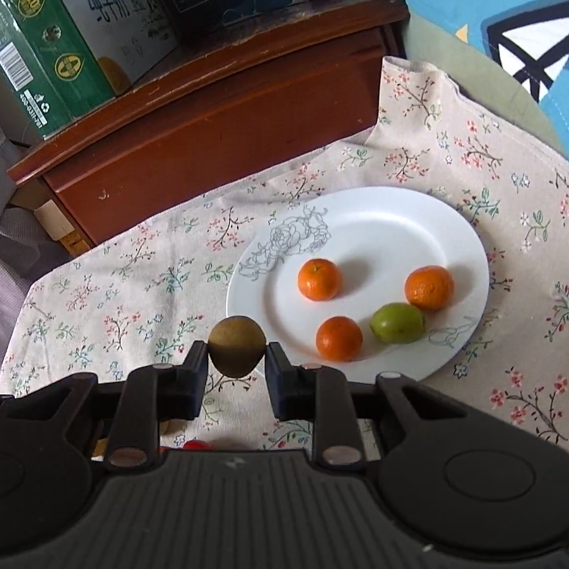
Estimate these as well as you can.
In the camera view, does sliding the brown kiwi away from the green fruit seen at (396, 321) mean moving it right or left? left
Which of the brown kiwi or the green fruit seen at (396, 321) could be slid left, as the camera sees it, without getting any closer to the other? the brown kiwi
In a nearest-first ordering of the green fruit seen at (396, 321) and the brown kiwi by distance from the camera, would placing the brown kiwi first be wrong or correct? correct
